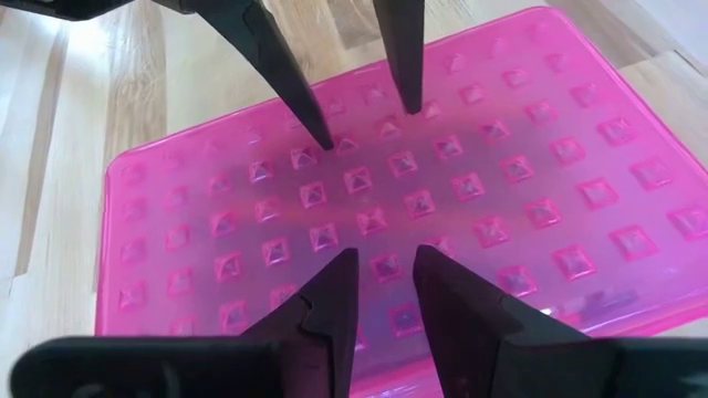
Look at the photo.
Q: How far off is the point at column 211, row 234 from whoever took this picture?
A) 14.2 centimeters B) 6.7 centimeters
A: A
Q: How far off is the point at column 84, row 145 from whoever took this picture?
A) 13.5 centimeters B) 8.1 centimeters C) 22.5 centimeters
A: C
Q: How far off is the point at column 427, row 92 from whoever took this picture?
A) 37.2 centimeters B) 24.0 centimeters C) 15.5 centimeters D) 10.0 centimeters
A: C
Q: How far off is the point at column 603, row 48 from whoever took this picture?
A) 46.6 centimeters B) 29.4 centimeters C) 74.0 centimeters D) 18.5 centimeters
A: D
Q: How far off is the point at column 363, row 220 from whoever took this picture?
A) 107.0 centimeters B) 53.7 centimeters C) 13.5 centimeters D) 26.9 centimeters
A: C
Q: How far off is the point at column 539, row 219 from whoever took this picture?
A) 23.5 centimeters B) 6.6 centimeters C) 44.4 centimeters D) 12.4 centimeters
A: D
